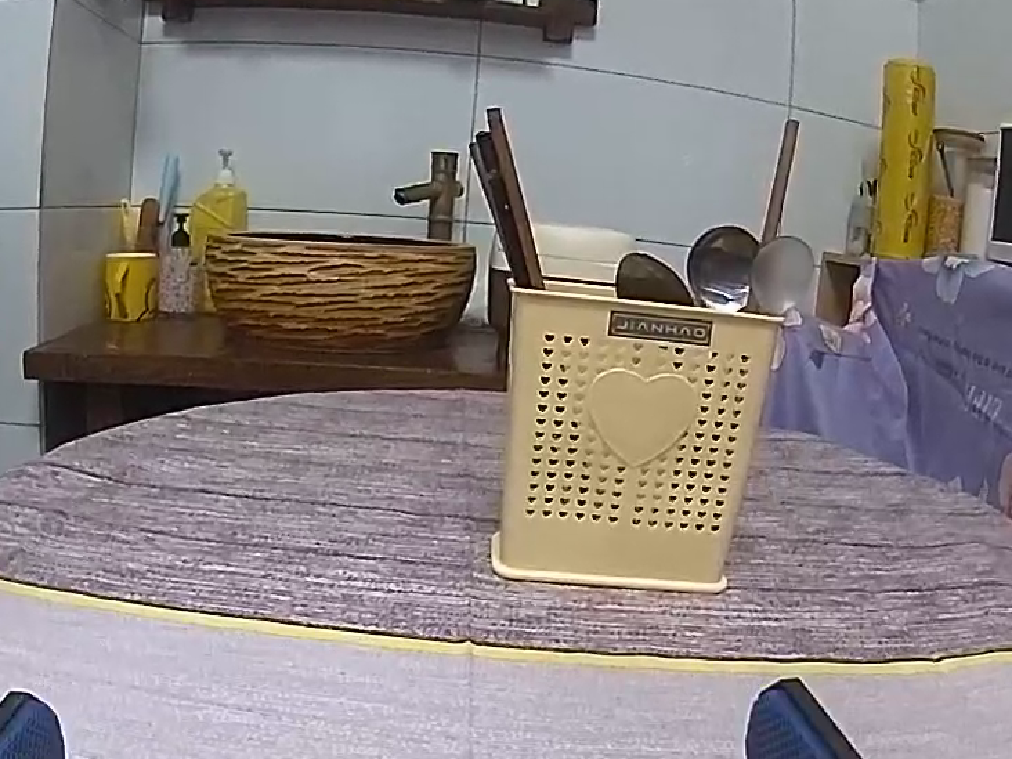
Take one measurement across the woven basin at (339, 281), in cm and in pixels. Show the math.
True size ≈ 14.2 cm
Opposite edges: (336, 347), (341, 237)
Apparent size = √((341 − 336)² + (347 − 237)²) = 110 px
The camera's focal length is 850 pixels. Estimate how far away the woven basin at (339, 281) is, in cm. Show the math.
Depth = focal length × true size ÷ apparent size = 850 × 14.2 ÷ 110 = 109.7 cm
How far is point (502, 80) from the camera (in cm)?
137.3
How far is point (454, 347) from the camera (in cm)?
116.8
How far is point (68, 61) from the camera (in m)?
1.033
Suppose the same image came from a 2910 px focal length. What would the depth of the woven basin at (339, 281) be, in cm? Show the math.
Depth = focal length × true size ÷ apparent size = 2910 × 14.2 ÷ 110 = 375.7 cm
